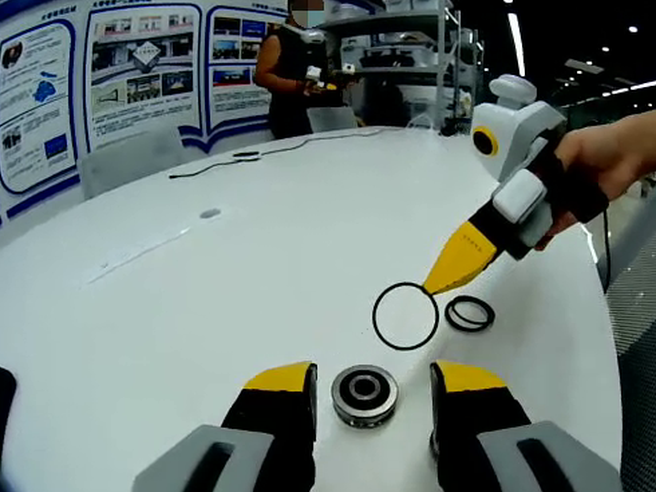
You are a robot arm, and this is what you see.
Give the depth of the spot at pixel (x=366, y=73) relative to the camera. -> 226.7 cm
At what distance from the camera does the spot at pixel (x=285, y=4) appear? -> 194.0 cm
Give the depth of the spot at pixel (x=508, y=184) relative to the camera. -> 14.2 cm
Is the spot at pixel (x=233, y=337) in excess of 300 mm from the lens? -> no
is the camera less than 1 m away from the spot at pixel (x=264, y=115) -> no
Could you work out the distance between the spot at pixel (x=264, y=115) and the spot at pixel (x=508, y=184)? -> 264.2 cm
